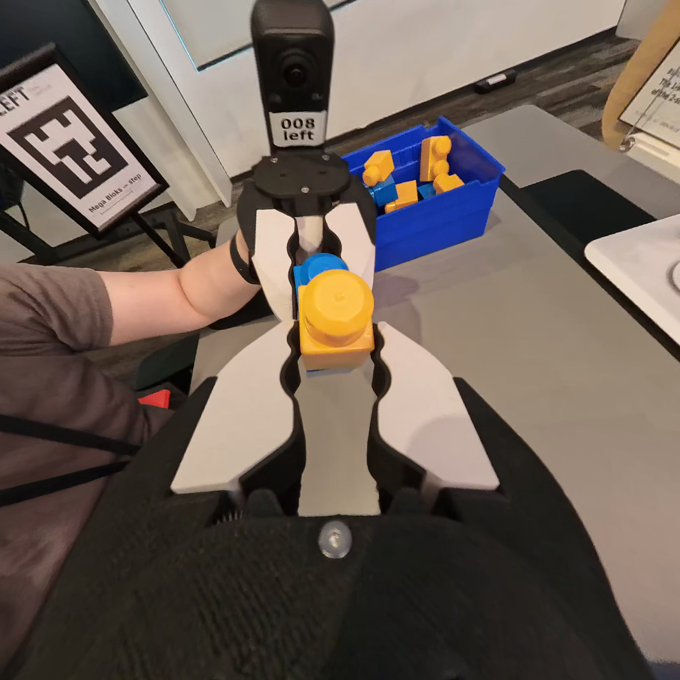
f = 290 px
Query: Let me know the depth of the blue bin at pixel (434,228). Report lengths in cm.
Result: I'd say 41.1 cm.
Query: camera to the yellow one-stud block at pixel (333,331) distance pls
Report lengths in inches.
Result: That's 4.1 in.
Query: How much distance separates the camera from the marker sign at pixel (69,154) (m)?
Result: About 0.664 m.
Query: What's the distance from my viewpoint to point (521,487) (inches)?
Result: Its depth is about 2.4 in.
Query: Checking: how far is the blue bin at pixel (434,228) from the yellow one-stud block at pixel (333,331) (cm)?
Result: They're about 37.3 cm apart.
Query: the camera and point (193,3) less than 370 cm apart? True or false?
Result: true
